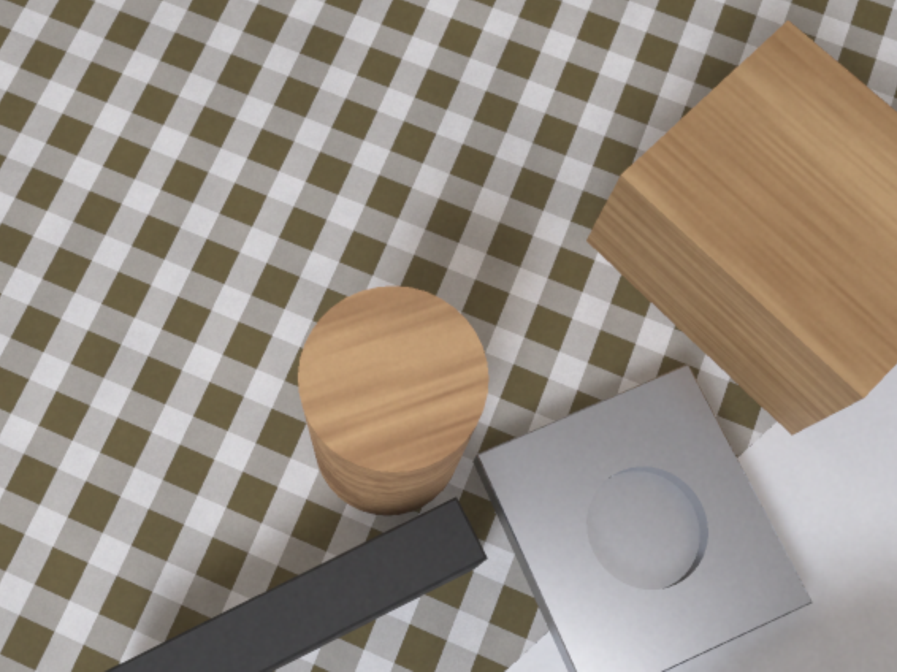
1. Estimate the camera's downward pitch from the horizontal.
74°.
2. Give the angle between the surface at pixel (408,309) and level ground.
0°.
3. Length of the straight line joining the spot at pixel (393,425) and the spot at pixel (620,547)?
0.112m.
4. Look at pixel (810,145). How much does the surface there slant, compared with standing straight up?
90°.
